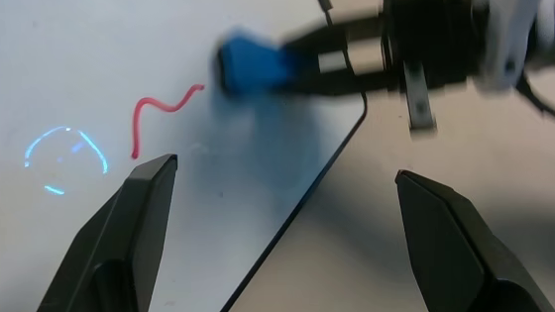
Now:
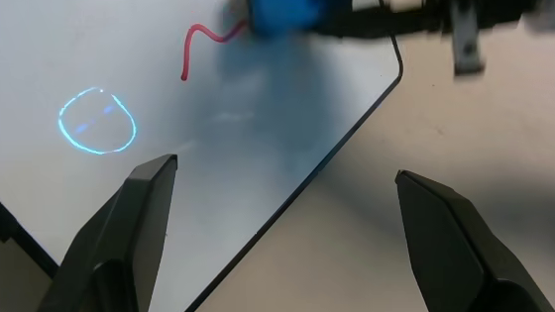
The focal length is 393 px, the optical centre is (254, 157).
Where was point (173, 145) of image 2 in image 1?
hidden
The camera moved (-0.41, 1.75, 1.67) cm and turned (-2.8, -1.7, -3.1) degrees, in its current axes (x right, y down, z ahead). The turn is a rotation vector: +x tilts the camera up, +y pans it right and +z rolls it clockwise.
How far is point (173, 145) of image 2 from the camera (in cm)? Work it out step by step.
Same point in image 1: hidden, so can't triangulate
Estimated depth ≈ 20.7 cm
